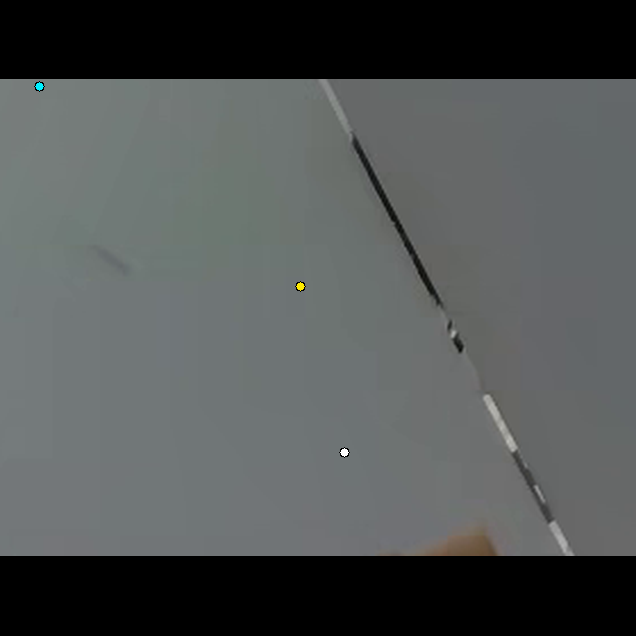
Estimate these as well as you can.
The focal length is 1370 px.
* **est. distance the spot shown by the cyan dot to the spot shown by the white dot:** 10.5 inches
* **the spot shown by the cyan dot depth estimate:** 29.9 inches
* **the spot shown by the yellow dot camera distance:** 31.0 inches
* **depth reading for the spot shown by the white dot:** 30.7 inches
